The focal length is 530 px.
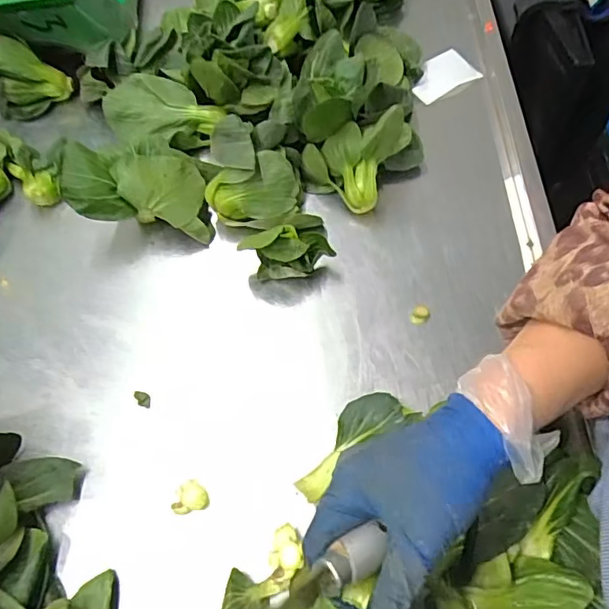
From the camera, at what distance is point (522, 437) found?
0.27 meters

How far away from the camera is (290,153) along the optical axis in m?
0.53

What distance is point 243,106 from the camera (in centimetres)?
53.8

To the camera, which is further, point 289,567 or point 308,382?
point 308,382

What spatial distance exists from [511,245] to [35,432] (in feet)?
1.53

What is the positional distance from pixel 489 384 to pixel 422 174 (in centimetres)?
33.5

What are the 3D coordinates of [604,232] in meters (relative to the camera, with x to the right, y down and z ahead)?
(0.186, -0.045, 0.330)

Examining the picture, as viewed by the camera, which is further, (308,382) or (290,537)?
(308,382)

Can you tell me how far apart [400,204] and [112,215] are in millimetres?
291

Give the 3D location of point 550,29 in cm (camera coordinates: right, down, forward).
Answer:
(49.0, -54.8, 106.3)

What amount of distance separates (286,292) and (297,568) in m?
0.24

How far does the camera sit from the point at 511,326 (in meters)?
0.37

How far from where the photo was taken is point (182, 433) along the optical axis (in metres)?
0.45

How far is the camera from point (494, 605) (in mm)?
338

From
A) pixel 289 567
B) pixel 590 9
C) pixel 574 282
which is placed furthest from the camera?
pixel 590 9

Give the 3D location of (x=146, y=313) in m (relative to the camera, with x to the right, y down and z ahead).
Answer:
(-0.147, 0.008, 0.498)

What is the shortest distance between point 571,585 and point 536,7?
111.6 centimetres

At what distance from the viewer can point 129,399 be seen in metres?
0.46

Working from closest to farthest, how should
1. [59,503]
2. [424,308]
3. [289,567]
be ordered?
[289,567]
[59,503]
[424,308]

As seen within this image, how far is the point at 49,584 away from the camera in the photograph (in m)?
0.38

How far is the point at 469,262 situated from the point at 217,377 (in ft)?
0.86

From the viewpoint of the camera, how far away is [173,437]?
445 mm

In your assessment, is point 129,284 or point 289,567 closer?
point 289,567
